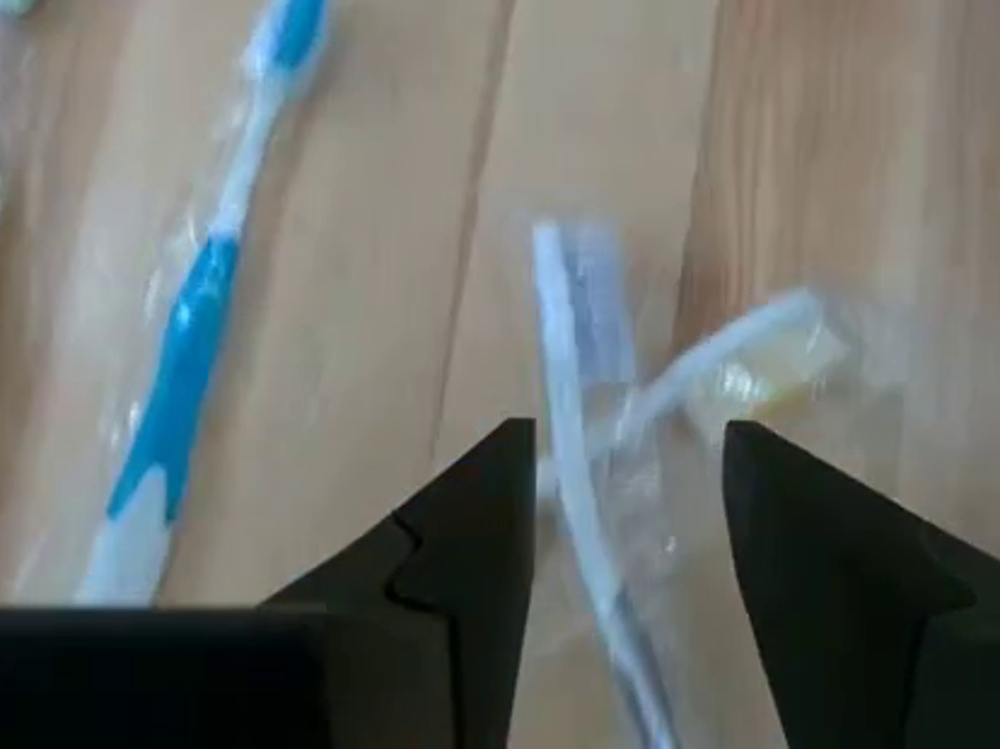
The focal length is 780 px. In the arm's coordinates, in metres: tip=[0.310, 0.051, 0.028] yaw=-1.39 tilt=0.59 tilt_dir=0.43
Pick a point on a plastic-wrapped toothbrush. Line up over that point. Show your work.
Plastic-wrapped toothbrush: pixel (585, 322)
Going straight down, the gripper lands at: (646, 453)
Error right in the picture ≈ -0.011 m
Error up in the picture ≈ 0.025 m
Picture right, in the arm's axes = (cos(yaw), sin(yaw)) = (cos(-1.39), sin(-1.39)) = (0.180, -0.984)
Picture up, in the arm's axes = (-sin(yaw), cos(yaw)) = (0.984, 0.180)
Move = error right · picture right + error up · picture up = -0.011 · (0.180, -0.984) + 0.025 · (0.984, 0.180) = (0.023, 0.015) m
New position = tip + move = (0.310, 0.051) + (0.023, 0.015) = (0.333, 0.066) m
Length of the move = √(0.023² + 0.015²) = 0.027 m
Lined up before moving (within 0.02 m)? 0.027 ≥ 0.02, so no
